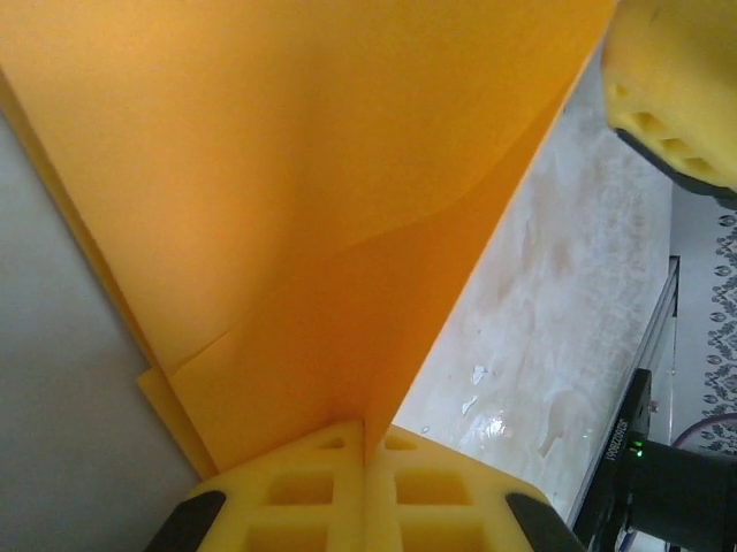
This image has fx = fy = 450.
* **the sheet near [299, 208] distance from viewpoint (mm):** 76
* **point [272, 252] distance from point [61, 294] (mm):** 30
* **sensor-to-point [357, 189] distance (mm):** 77
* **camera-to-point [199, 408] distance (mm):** 69
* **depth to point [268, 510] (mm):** 60
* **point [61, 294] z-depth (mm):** 56
